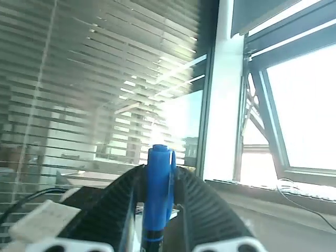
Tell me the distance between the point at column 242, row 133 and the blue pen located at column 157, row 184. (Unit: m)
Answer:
0.876
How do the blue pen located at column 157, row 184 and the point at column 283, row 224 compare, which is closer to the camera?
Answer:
blue pen located at column 157, row 184
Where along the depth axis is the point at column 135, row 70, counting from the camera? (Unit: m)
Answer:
0.761
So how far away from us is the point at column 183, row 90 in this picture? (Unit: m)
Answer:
0.861
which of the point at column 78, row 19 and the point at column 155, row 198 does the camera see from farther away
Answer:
point at column 78, row 19
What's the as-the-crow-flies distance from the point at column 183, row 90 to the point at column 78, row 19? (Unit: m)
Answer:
0.393
